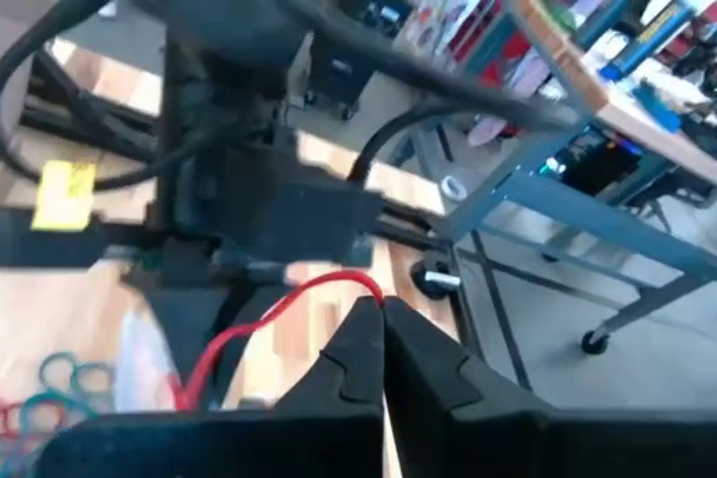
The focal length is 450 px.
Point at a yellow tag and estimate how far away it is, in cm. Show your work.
Location: (62, 207)
Edges: (60, 230), (68, 164)
Size in pixels = √((68 − 60)² + (230 − 164)²) = 66 px
Physical size ≈ 2.2 cm
Depth = focal length × physical size / size in pixels = 450 × 2.2 / 66 = 15.0 cm
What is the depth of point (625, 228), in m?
1.443
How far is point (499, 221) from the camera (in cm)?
155.8
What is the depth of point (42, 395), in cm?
35.1
